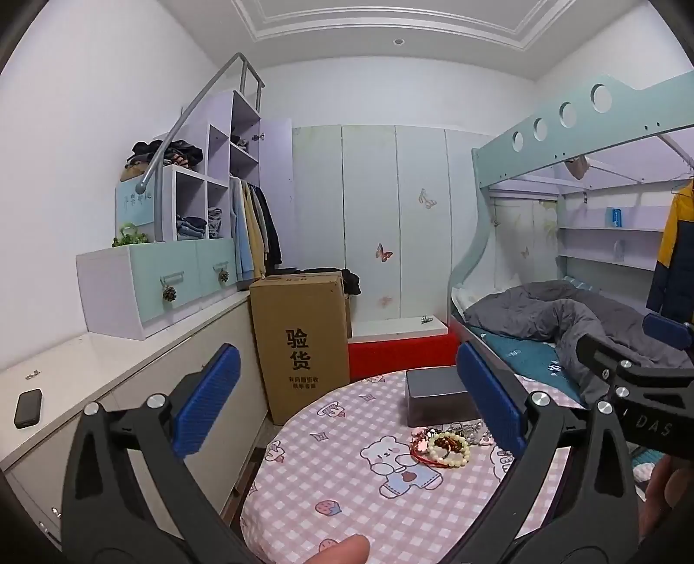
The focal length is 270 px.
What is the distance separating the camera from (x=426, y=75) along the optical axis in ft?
5.690

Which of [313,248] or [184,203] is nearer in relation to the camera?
[184,203]

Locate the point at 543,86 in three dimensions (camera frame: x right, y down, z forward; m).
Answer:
(1.873, -1.740, 1.604)

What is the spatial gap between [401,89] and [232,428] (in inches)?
95.26

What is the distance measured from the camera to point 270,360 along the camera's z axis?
124.3cm

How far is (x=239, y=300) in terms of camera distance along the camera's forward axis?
115.0 centimetres

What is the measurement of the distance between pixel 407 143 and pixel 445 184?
0.407m

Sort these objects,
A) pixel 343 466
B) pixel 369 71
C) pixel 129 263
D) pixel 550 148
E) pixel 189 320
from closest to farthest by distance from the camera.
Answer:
pixel 343 466 < pixel 129 263 < pixel 189 320 < pixel 550 148 < pixel 369 71

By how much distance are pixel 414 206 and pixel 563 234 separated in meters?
1.435

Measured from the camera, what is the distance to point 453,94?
175.0 centimetres

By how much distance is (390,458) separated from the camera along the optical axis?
0.318m

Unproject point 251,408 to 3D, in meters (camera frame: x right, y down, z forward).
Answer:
(-0.469, 0.679, 1.105)

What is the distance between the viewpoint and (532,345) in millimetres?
1115

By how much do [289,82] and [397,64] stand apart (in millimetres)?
900

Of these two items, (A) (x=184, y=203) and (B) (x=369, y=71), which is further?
(B) (x=369, y=71)

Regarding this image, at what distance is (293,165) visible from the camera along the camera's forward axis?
180.3cm

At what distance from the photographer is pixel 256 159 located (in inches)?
66.21
